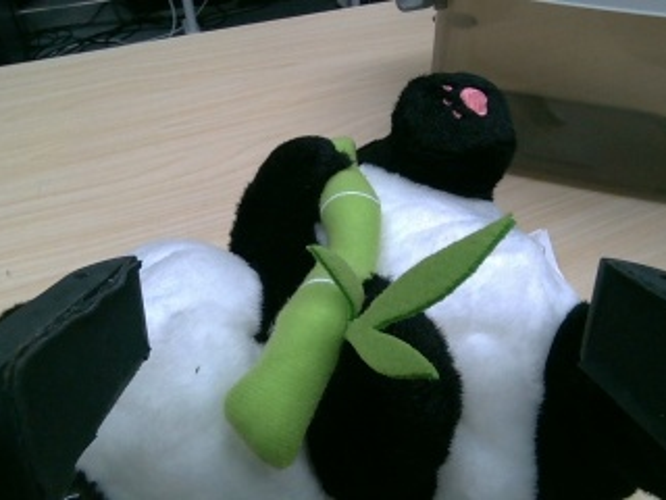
Who's closer to the camera, point (421, 128) or the green bamboo stalk seen at (323, 303)? Return JSON.

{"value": "green bamboo stalk seen at (323, 303)"}

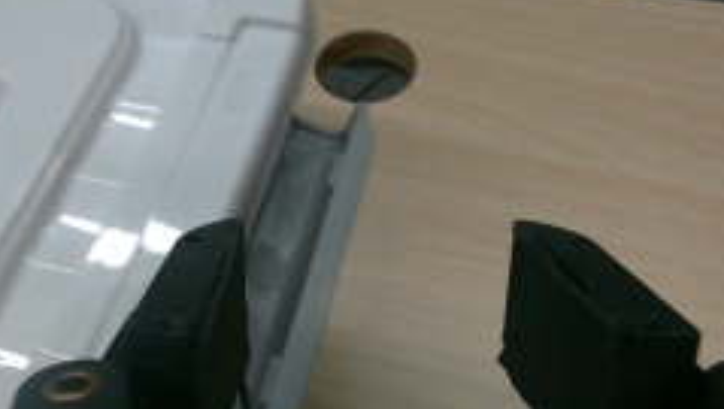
Who's closer to the camera, point (407, 307) or point (589, 31)? Return JSON.

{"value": "point (407, 307)"}

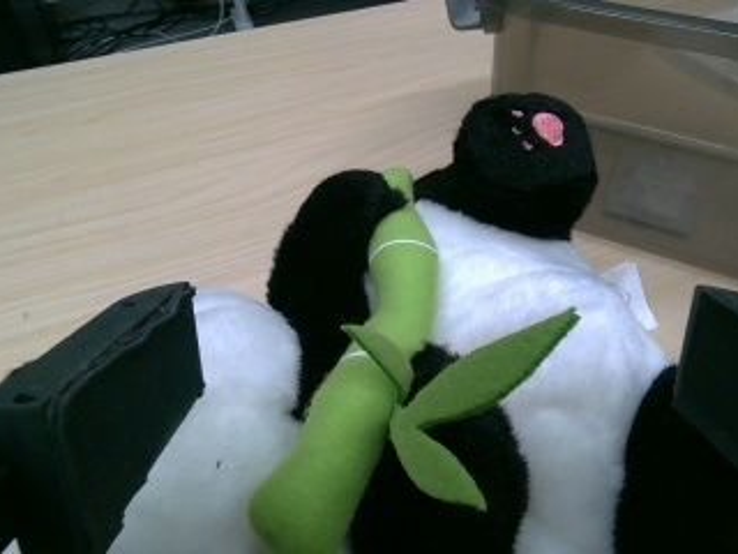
Who's closer to the camera, point (337, 176) or the soft panda plush seen at (503, 301)? Return JSON.

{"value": "soft panda plush seen at (503, 301)"}

